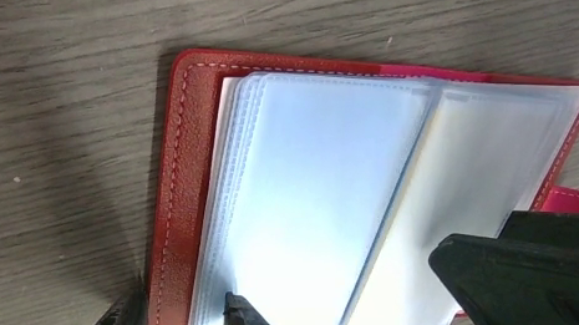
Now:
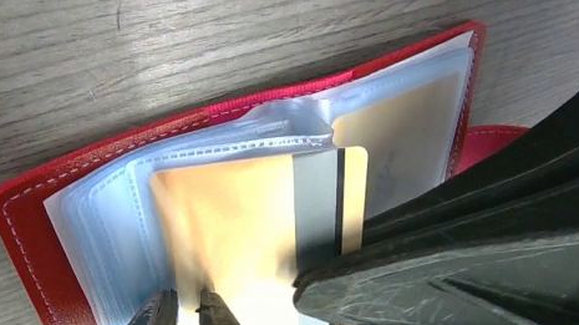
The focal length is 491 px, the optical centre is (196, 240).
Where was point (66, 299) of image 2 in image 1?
[189, 229]
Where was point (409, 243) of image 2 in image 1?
moved
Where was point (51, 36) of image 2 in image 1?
out of view
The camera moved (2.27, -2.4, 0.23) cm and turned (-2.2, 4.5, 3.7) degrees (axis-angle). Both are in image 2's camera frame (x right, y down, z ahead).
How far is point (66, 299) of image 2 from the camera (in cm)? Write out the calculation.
In image 1: (189, 229)
Lens distortion: small
With the camera's turn undone = (189, 229) rotated by (2.2, -4.5, -3.7) degrees = (149, 212)
Parallax in y = 212 − 299 = -87 px
Pixels from centre = 212 − 240 = -28 px
Depth = (focal length × move down − pixels from centre × move ahead) ÷ parallax = (491 × (-2.4) − (-28) × 0.23) ÷ (-87) = (-1178.4 − (-6.44)) ÷ (-87) = -1171.96 ÷ (-87) = 13.5 cm
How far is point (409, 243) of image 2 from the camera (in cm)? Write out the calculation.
In image 1: it moved, so can't triangulate
Depth by eye ≈ 12.7 cm
